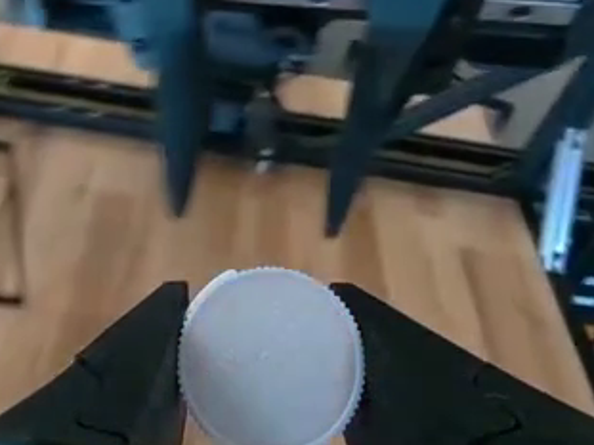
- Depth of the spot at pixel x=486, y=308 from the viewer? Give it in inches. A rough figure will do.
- Approximately 25 inches.
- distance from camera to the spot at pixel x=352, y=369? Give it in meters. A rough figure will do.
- It's about 0.09 meters away.
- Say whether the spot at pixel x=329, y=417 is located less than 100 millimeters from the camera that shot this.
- Yes
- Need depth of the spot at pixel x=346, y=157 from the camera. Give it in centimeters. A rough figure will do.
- Around 21 centimeters.
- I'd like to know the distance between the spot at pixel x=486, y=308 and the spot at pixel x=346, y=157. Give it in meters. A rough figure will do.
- Estimated: 0.47 meters.
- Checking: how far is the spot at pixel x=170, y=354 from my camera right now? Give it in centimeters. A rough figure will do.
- It's roughly 8 centimeters from the lens.
